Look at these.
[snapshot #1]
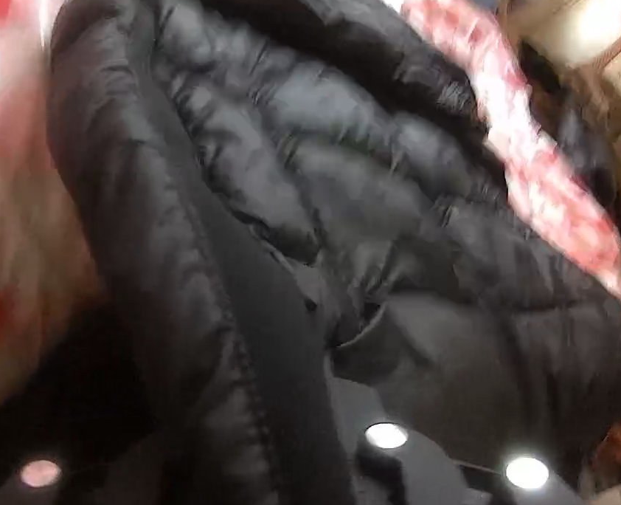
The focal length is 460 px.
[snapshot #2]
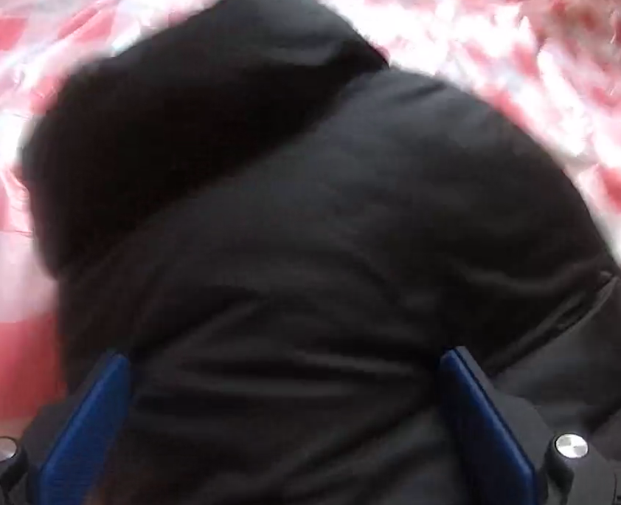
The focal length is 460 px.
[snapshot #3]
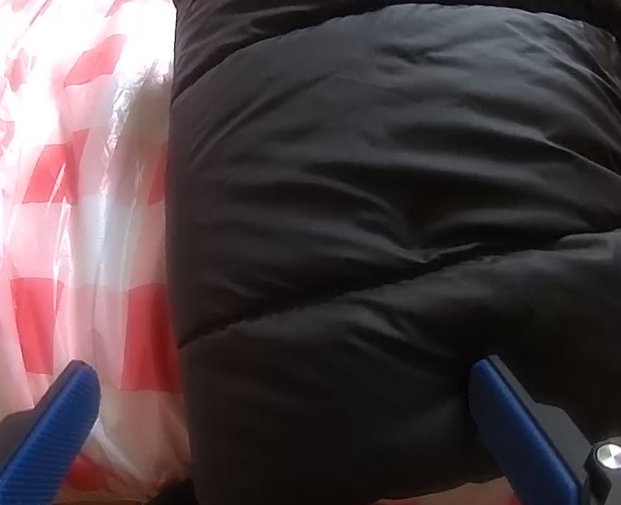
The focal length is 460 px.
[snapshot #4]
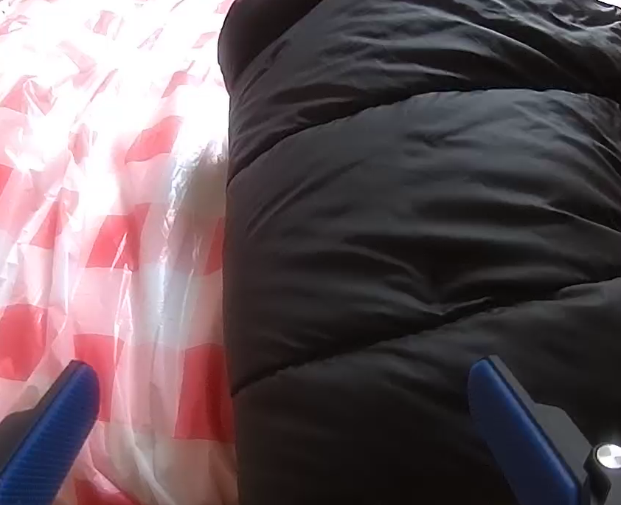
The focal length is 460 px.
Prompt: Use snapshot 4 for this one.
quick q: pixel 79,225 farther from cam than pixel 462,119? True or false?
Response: True

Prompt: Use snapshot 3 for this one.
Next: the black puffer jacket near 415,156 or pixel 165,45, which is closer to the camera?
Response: black puffer jacket near 415,156

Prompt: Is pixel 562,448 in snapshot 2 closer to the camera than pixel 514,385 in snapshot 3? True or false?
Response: True

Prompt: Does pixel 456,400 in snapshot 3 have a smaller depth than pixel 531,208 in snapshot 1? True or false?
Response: True

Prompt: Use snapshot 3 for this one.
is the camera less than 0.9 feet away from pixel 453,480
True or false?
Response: True

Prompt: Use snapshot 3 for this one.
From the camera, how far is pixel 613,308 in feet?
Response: 0.4

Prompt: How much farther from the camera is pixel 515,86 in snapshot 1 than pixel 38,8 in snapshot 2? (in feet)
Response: 2.5

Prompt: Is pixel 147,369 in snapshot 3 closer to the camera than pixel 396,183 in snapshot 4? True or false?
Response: False

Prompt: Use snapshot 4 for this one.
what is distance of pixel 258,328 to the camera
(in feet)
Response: 0.6

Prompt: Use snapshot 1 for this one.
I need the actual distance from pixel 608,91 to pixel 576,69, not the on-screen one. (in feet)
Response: 0.5

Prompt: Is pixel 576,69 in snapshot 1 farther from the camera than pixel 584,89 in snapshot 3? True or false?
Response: True

